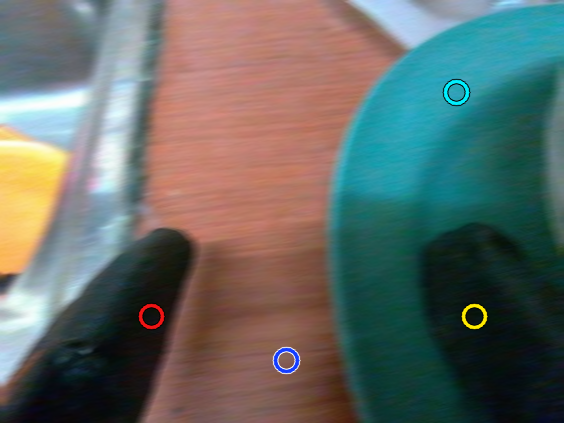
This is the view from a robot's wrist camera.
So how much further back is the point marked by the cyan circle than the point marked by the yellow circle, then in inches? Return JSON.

{"answer_in": 1.7}

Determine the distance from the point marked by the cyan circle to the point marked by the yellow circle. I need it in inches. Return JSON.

{"answer_in": 3.0}

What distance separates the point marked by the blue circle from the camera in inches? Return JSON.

{"answer_in": 4.1}

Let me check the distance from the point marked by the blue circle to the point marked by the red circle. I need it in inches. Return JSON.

{"answer_in": 1.9}

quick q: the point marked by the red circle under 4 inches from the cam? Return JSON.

{"answer": true}

